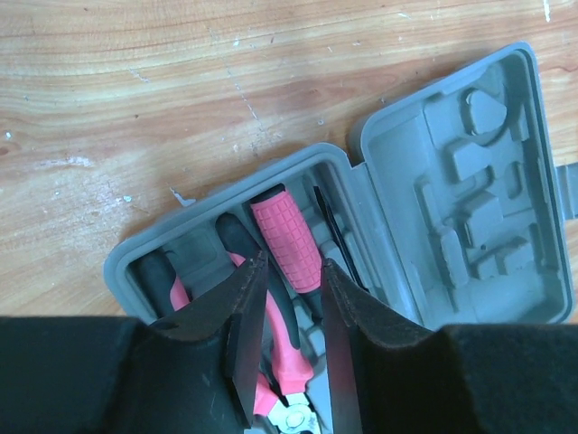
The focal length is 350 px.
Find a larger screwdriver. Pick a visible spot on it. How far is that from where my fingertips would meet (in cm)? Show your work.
Where the fingertips would meet: pixel (292, 264), depth ≈ 14.9 cm
Larger screwdriver: pixel (284, 240), depth ≈ 16.9 cm
Ahead = object depth - fingertip depth = 16.9 - 14.9 = 2.0 cm
Right of the fingertips ≈ -0.4 cm
Down from the fingertips ≈ -0.9 cm
Total distance = √(ahead² + right² + down²) = √(2.0² + (-0.4)² + (-0.9)²) = 2.2 cm
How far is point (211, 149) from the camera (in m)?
0.172
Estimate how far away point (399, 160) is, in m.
0.203
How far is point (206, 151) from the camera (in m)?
0.171
